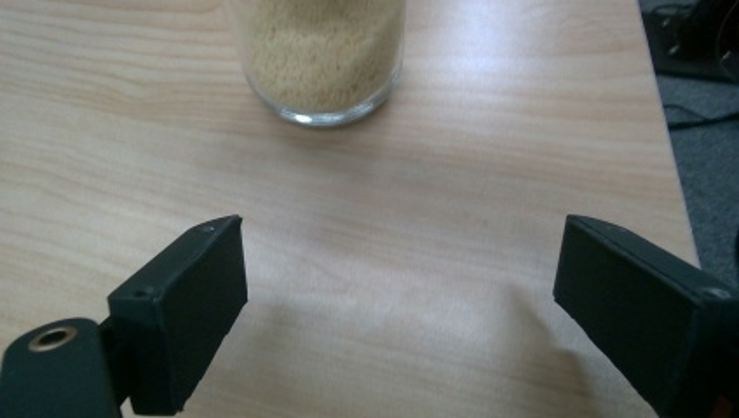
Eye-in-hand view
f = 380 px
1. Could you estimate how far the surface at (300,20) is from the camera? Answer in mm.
119 mm.
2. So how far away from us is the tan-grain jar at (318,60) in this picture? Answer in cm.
12.1 cm.
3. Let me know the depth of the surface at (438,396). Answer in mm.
97 mm.
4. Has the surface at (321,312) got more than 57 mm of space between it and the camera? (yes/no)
Yes.
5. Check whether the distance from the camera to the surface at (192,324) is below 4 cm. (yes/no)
No.
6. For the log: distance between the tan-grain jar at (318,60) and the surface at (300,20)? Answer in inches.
0.5 in.
